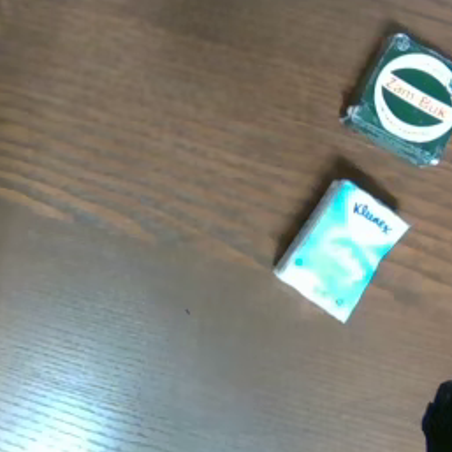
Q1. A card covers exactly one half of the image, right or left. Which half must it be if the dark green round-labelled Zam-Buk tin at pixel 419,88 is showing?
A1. left

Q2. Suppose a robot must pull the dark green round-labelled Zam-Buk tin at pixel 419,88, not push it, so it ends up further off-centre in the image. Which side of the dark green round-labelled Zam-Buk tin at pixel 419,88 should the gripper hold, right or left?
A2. right

